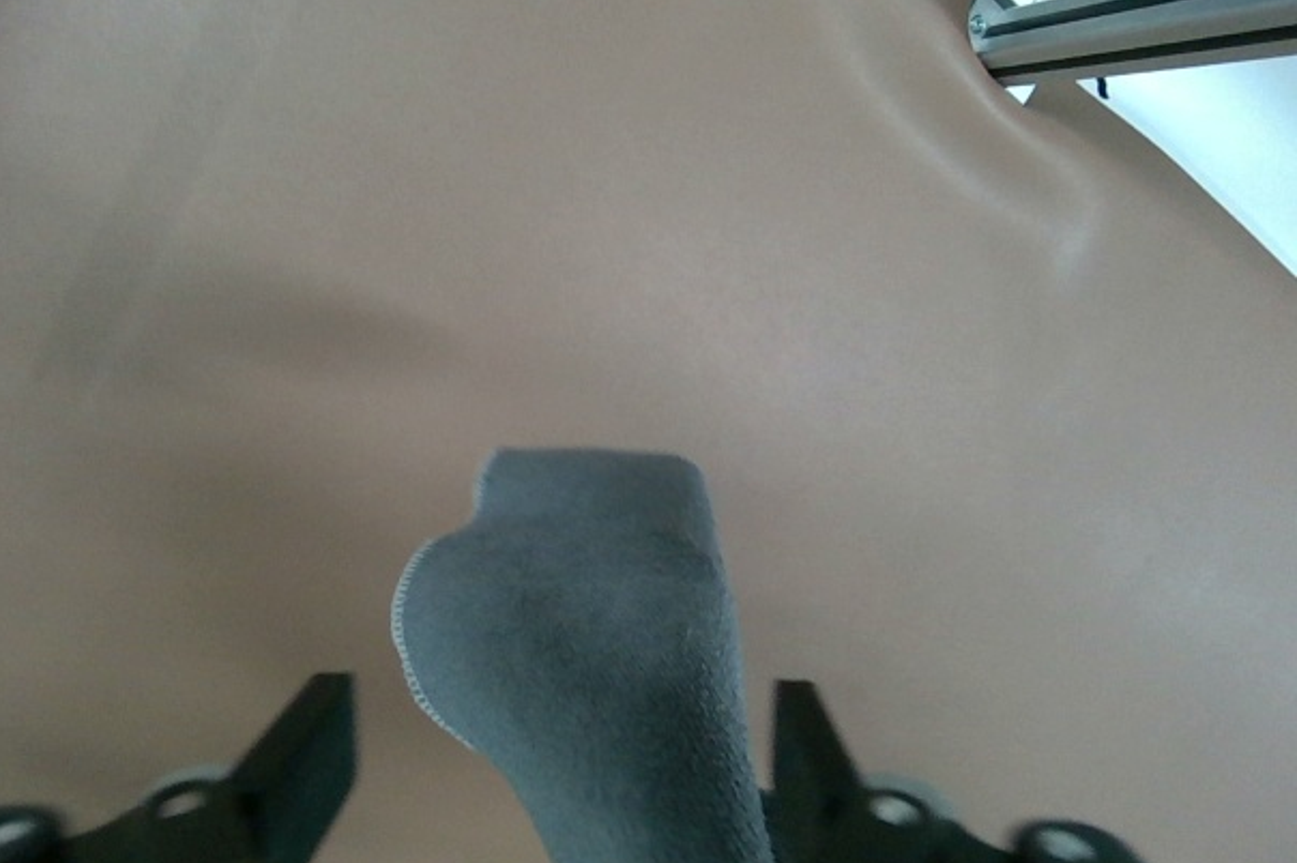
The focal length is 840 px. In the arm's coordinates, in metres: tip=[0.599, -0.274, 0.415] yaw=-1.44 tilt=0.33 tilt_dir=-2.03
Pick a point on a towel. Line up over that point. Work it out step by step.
Towel: pixel (589, 694)
Where the gripper would land: (526, 633)
Gap right in the picture ≈ 0.011 m
Gap up in the picture ≈ -0.008 m
Picture right, in the arm's axes = (cos(yaw), sin(yaw)) = (cos(-1.44), sin(-1.44)) = (0.130, -0.991)
Picture up, in the arm's axes = (-sin(yaw), cos(yaw)) = (0.991, 0.130)
Move = gap right · picture right + gap up · picture up = 0.011 · (0.130, -0.991) + (-0.008) · (0.991, 0.130) = (-0.006, -0.012) m
New position = tip + move = (0.599, -0.274) + (-0.006, -0.012) = (0.593, -0.286) m
Length of the move = √((-0.006)² + (-0.012)²) = 0.013 m
Lined up before moving (within 0.02 m)? 0.013 < 0.02, so yes
